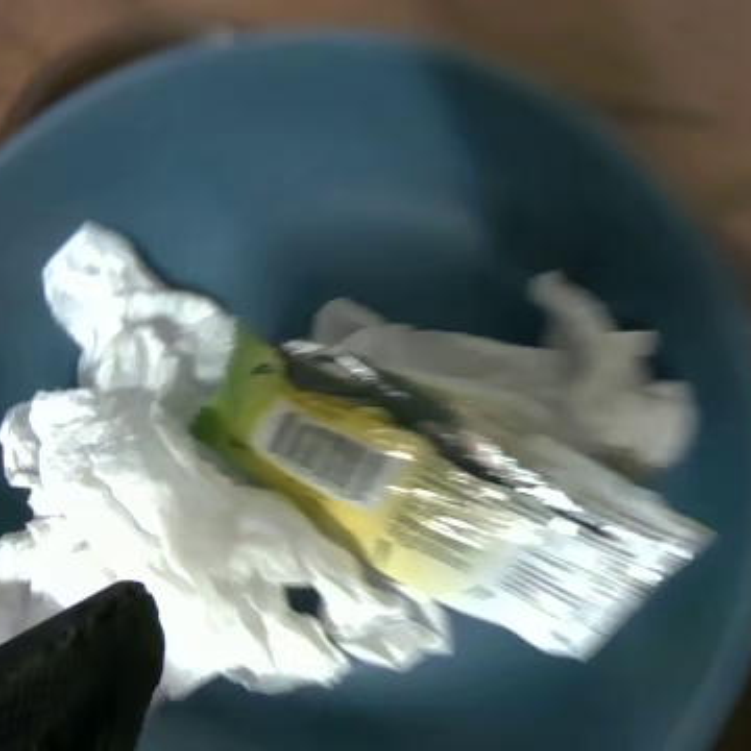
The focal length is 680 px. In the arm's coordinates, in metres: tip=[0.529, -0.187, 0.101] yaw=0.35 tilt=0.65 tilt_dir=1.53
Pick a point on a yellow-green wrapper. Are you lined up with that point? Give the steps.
Yellow-green wrapper: pixel (407, 480)
Spot straight below the gripper: (388, 558)
Gap right in the image ≈ 0.002 m
Gap up in the image ≈ 0.018 m
Image right, in the arm's axes = (cos(yaw), sin(yaw)) = (cos(0.35), sin(0.35)) = (0.939, 0.343)
Image up, in the arm's axes = (-sin(yaw), cos(yaw)) = (-0.343, 0.939)
Move = gap right * image right + gap up * image up = 0.002 * (0.939, 0.343) + 0.018 * (-0.343, 0.939) = (-0.004, 0.018) m
New position = tip + move = (0.529, -0.187) + (-0.004, 0.018) = (0.525, -0.169) m
Length of the move = sqrt((-0.004)^2 + 0.018^2) = 0.018 m
Lined up (within 0.02 m)? 0.018 < 0.02, so yes
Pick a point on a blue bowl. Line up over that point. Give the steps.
Blue bowl: pixel (676, 274)
Spot straight below the gripper: (388, 558)
Gap right in the image ≈ 0.071 m
Gap up in the image ≈ 0.071 m
Image right, in the arm's axes = (cos(yaw), sin(yaw)) = (cos(0.35), sin(0.35)) = (0.939, 0.343)
Image up, in the arm's axes = (-sin(yaw), cos(yaw)) = (-0.343, 0.939)
Move = gap right * image right + gap up * image up = 0.071 * (0.939, 0.343) + 0.071 * (-0.343, 0.939) = (0.042, 0.091) m
New position = tip + move = (0.529, -0.187) + (0.042, 0.091) = (0.571, -0.096) m
Length of the move = sqrt(0.042^2 + 0.091^2) = 0.100 m
Lined up to begin with (within 0.02 m)? 0.100 >= 0.02, so no
